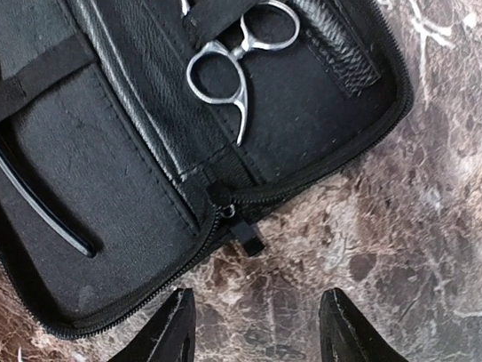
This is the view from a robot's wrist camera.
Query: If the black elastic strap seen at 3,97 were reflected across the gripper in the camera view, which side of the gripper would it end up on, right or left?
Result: right
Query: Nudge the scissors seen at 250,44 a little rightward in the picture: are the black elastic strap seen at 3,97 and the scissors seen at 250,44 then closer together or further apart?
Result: further apart
